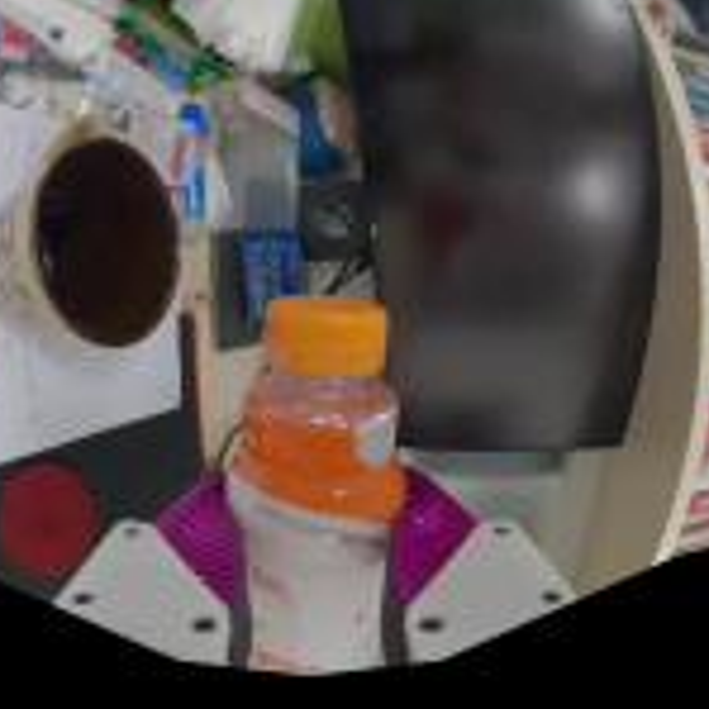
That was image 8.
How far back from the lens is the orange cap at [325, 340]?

0.101 m

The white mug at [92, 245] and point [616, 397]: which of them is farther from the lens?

point [616, 397]

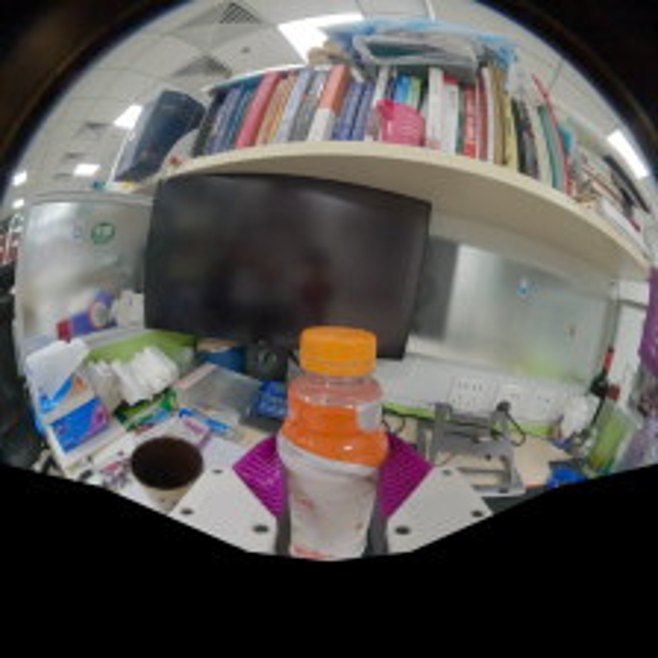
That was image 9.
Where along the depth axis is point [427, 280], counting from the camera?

0.529 m

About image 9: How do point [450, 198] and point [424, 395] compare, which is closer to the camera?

point [450, 198]

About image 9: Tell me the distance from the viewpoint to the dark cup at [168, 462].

0.234 m

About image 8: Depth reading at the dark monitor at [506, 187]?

0.365 m

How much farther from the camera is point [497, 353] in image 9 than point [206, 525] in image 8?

0.409 m

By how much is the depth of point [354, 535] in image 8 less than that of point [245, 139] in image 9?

0.265 m

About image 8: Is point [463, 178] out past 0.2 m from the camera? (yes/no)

yes

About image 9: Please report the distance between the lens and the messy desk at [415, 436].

0.498 m

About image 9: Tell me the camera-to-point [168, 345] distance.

0.532 m

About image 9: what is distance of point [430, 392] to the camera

0.542 m

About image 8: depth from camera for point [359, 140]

0.381 m

